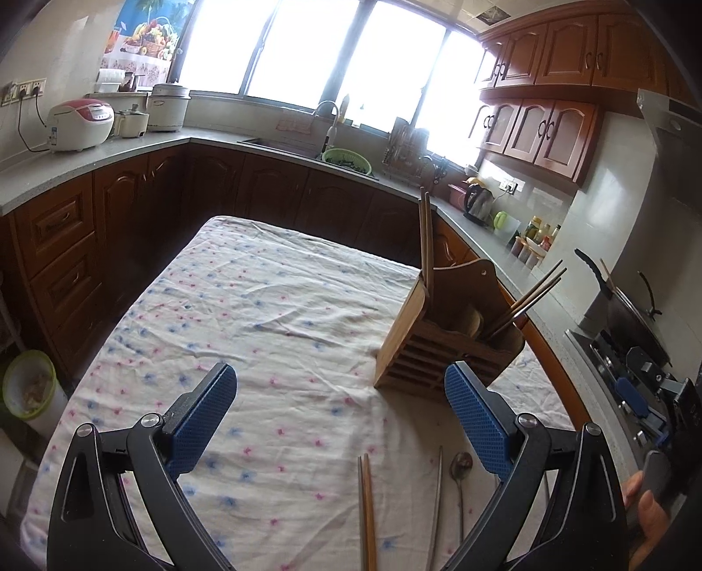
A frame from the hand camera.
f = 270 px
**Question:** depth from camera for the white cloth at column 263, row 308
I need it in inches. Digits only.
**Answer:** 14.7

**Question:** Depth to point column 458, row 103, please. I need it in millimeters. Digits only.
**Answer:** 1644

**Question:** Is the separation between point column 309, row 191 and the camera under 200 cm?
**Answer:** yep

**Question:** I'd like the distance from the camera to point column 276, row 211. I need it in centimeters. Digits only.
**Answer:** 140.2

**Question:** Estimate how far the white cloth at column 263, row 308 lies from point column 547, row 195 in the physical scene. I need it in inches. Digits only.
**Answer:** 64.2

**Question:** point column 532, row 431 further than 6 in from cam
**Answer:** nope

